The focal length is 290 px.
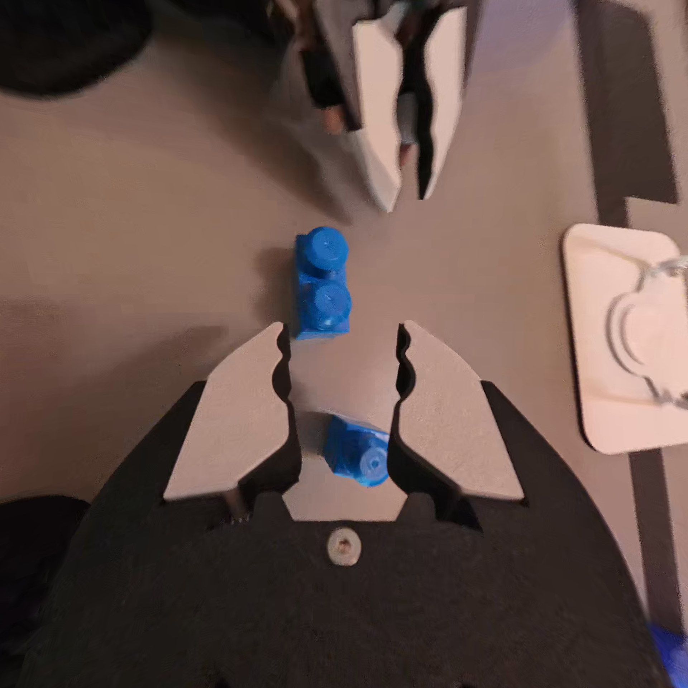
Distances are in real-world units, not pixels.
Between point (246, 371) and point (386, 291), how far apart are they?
0.165 m

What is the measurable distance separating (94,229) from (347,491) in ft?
0.815

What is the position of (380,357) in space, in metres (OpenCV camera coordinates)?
(0.029, 0.011, 0.230)

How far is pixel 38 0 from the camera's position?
0.583ft

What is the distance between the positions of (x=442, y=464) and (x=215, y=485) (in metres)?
0.051

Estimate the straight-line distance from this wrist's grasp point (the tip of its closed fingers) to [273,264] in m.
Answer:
0.102

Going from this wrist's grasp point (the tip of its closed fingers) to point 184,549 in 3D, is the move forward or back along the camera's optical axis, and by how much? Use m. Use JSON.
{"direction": "back", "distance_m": 0.095}

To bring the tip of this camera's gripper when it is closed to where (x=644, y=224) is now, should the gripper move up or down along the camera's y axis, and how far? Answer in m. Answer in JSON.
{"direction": "up", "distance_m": 0.125}

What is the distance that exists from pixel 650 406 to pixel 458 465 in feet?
1.196

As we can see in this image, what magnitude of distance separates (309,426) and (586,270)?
0.309 metres

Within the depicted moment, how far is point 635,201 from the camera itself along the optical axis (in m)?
0.324

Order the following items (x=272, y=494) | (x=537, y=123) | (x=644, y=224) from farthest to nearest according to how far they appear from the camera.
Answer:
1. (x=644, y=224)
2. (x=537, y=123)
3. (x=272, y=494)

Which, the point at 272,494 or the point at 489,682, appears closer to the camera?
the point at 489,682

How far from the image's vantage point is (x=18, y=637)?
0.144 metres

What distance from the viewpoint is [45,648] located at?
0.138 feet

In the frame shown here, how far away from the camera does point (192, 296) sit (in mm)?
199

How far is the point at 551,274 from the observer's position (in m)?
0.283

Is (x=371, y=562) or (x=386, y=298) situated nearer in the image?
(x=371, y=562)

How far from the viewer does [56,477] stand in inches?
6.71

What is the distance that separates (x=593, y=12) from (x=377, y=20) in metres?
0.408

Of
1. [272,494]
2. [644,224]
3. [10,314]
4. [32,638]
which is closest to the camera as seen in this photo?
[272,494]

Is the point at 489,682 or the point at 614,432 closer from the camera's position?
the point at 489,682

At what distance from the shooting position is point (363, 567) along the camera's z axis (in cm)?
4.7

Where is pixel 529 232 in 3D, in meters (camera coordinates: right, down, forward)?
(0.180, -0.108, 0.280)

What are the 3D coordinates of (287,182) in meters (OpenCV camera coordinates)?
(-0.044, -0.125, 0.225)

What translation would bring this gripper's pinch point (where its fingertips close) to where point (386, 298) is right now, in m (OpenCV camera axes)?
(0.035, -0.029, 0.092)

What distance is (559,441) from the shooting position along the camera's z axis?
0.872 feet
